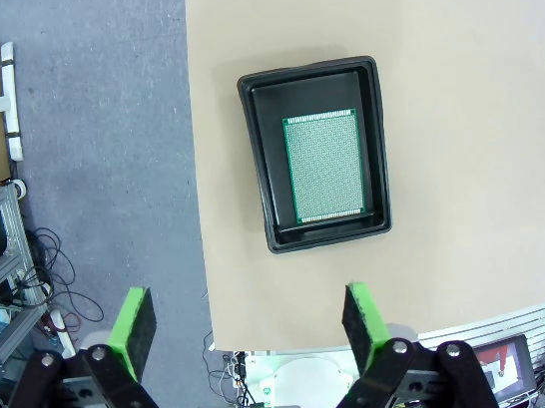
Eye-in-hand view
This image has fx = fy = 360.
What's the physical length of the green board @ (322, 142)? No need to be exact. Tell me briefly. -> Along its longest axis, the green board @ (322, 142) measures 12 centimeters.
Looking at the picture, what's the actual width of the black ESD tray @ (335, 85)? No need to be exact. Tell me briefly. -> Edge to edge, the black ESD tray @ (335, 85) spans 13 centimeters.
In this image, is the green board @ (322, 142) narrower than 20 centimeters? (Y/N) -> Y
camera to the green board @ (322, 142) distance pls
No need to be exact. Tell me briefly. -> From the viewpoint of this photo, the green board @ (322, 142) is 38 centimeters away.
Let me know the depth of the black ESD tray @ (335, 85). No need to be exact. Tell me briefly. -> In camera coordinates, the black ESD tray @ (335, 85) has a depth of 36 centimeters.
